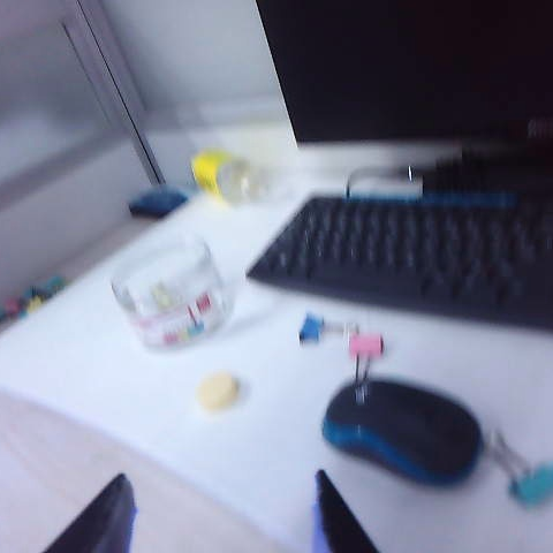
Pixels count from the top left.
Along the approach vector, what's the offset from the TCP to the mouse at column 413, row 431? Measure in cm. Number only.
15.1
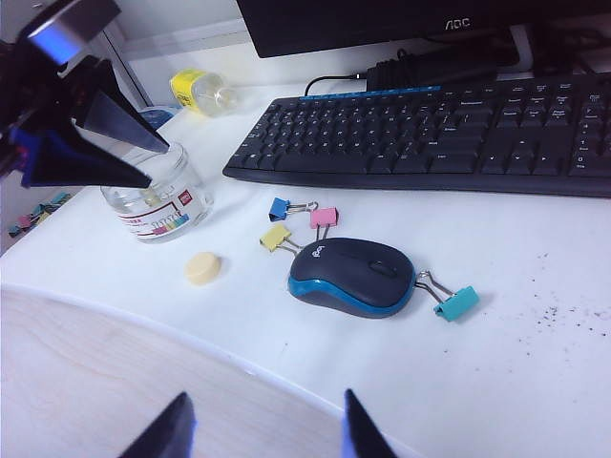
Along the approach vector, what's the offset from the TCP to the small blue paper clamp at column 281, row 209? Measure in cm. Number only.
32.0
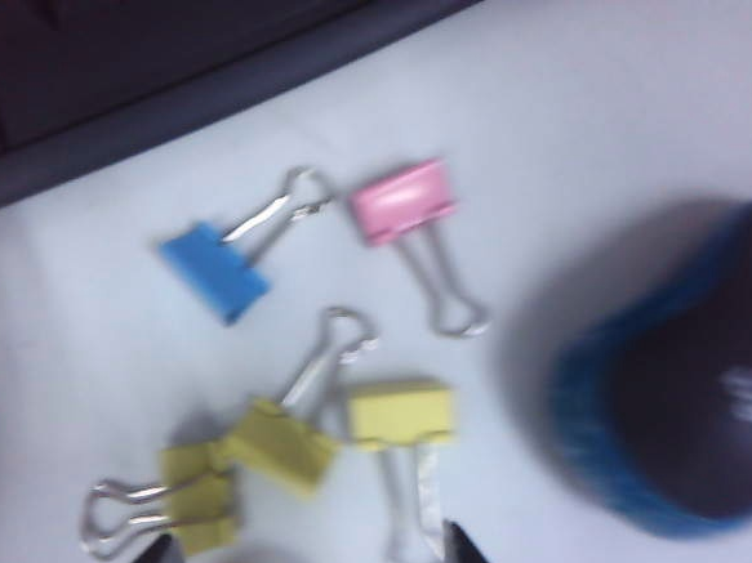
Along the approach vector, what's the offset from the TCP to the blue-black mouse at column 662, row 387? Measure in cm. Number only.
3.9
